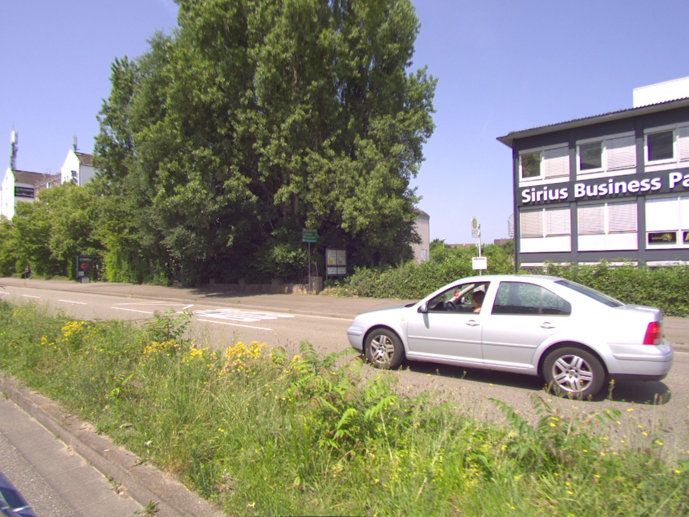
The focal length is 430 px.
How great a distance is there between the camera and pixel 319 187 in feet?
66.3

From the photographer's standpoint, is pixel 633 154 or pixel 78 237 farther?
pixel 78 237

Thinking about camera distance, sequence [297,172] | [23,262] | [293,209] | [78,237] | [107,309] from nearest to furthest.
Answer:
[107,309] < [297,172] < [293,209] < [78,237] < [23,262]

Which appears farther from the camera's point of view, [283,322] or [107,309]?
[107,309]

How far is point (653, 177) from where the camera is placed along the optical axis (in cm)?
2363

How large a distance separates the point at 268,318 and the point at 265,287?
10.0 meters

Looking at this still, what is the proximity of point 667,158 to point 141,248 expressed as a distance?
114 feet

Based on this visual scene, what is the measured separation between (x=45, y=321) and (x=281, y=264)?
49.6ft

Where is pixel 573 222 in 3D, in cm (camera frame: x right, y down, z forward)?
(1348, -208, 2599)

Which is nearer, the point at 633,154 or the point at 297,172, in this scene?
the point at 297,172

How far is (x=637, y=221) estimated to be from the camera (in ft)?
79.6

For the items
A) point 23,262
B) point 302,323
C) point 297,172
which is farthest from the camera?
point 23,262

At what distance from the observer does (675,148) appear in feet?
88.1

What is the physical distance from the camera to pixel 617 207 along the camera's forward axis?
24.8m

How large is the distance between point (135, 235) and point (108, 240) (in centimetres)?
416

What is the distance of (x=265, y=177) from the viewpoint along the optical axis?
65.9ft

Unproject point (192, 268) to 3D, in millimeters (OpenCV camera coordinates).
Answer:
(-9624, 592, 26780)

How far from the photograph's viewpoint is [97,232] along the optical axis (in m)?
39.1

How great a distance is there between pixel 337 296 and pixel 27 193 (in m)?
82.2

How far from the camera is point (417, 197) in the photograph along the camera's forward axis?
21.3 metres

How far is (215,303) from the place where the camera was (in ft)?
60.8

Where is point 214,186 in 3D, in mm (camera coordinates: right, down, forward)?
(-6738, -3604, 21923)

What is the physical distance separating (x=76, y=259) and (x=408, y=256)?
3661 cm
